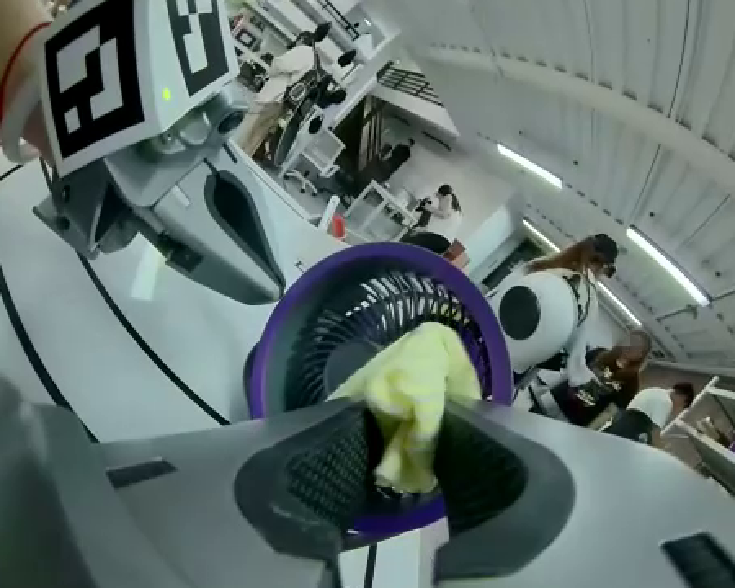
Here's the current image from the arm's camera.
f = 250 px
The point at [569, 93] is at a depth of 1.371 metres.
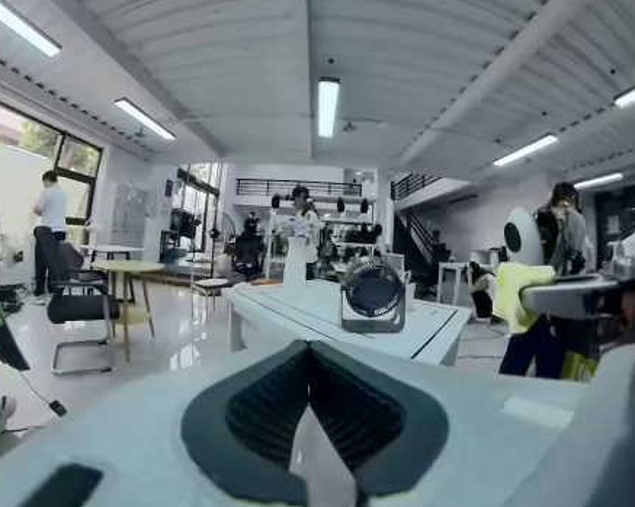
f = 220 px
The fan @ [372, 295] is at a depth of 0.551 metres.
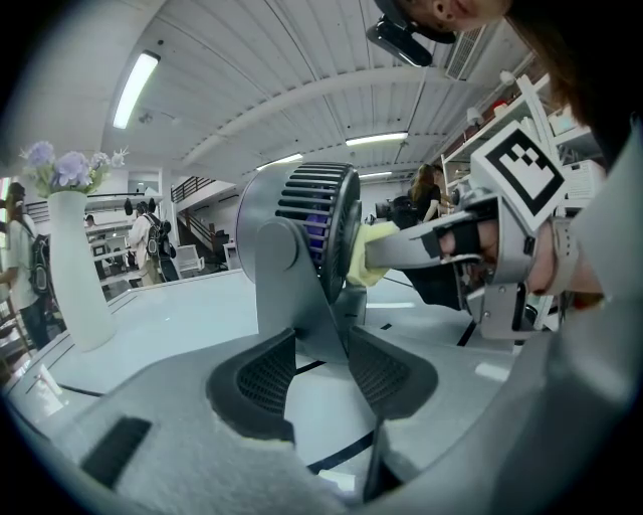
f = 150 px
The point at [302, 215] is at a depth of 0.106 metres.
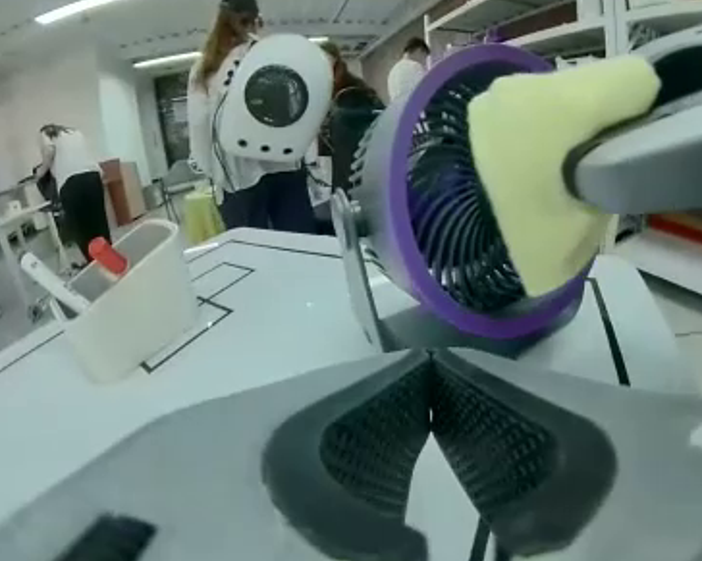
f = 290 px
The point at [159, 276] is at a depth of 0.246 metres.
